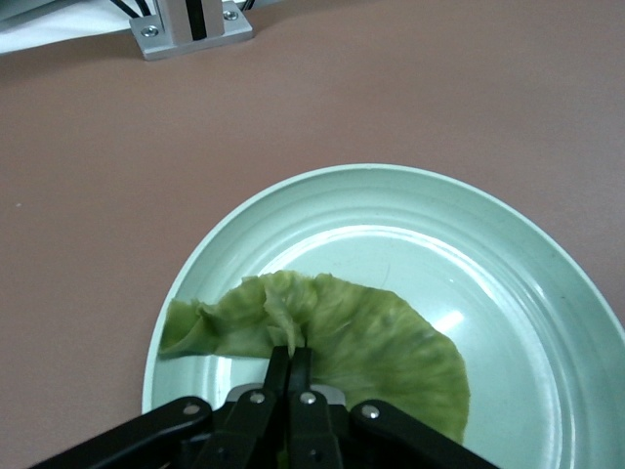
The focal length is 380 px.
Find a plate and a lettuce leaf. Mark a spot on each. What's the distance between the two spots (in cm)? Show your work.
Plate: pixel (411, 232), depth ~ 19.9 cm
Lettuce leaf: pixel (378, 351), depth ~ 15.4 cm
Gap in the image plane ~ 5.5 cm
Depth gap = 19.9 - 15.4 = 4.5 cm
Total distance = sqrt(gap in the image plane**2 + depth gap**2) = sqrt(5.5**2 + 4.5**2) = 7.1 cm
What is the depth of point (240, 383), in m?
0.160
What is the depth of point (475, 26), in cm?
32.1
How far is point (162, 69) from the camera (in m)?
0.257
